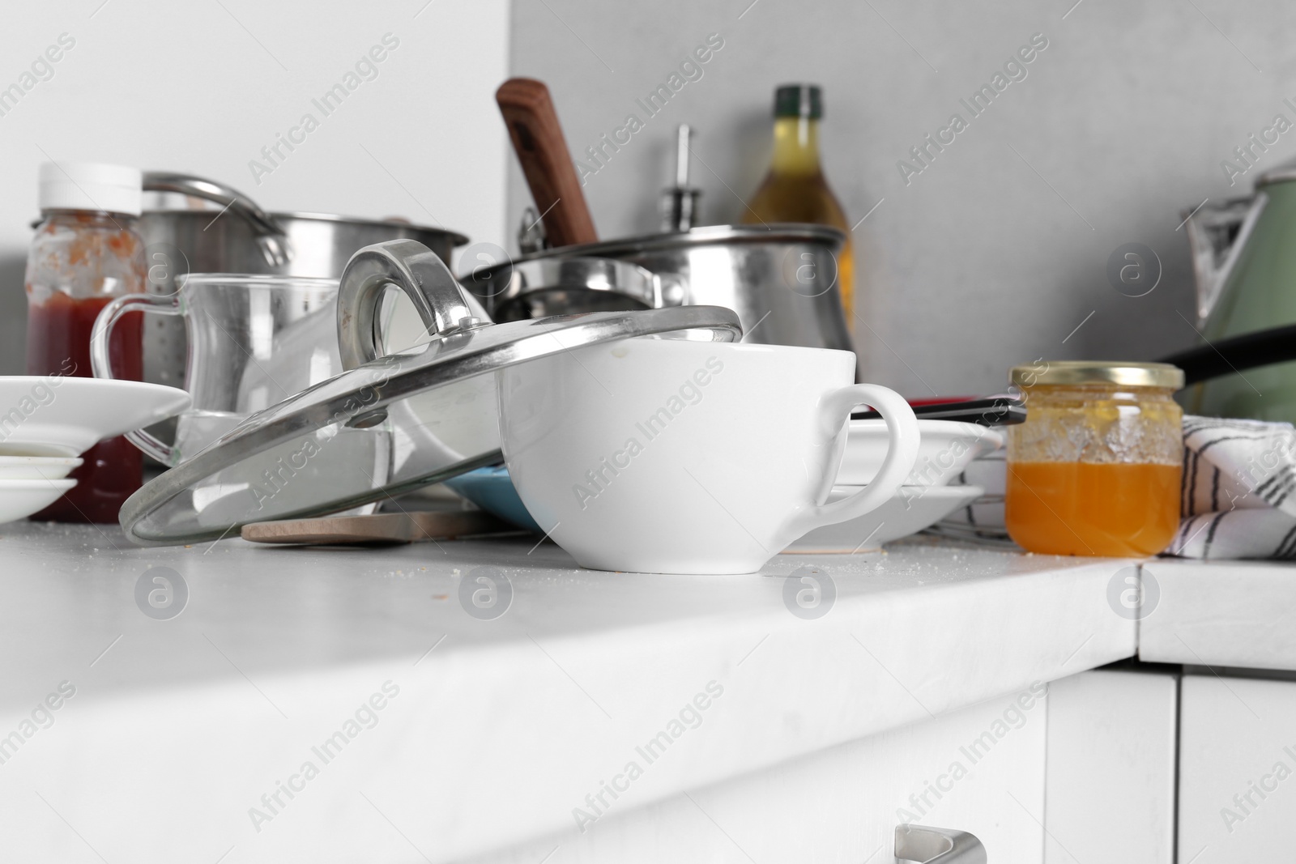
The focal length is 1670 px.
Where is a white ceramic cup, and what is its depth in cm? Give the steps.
Position in the image: (690, 451)
Edge pixels: (507, 455), (915, 443)
Apparent size = sqrt((915 - 507)^2 + (455 - 443)^2) = 408 px
Physical size: about 13.1 cm
Distance from the camera = focal length * physical size / apparent size = 1670 * 13.1 / 408 = 53.6 cm
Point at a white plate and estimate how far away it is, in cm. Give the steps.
Position in the image: (887, 517)
Edge pixels: (783, 551), (980, 488)
Apparent size = sqrt((980 - 783)^2 + (551 - 488)^2) = 207 px
Physical size: about 8.2 cm
Distance from the camera = focal length * physical size / apparent size = 1670 * 8.2 / 207 = 66.2 cm
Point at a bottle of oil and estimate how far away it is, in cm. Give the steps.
Position in the image: (803, 177)
Edge pixels: (779, 87), (846, 320)
Apparent size = sqrt((846 - 779)^2 + (320 - 87)^2) = 242 px
Physical size: about 15.1 cm
Distance from the camera = focal length * physical size / apparent size = 1670 * 15.1 / 242 = 104.2 cm
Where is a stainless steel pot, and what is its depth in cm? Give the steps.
Position in the image: (717, 274)
Edge pixels: (460, 278), (833, 283)
Apparent size = sqrt((833 - 460)^2 + (283 - 278)^2) = 373 px
Physical size: about 18.3 cm
Distance from the camera = focal length * physical size / apparent size = 1670 * 18.3 / 373 = 81.9 cm
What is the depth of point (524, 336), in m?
0.493
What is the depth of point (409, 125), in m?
1.079
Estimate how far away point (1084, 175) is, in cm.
96.9
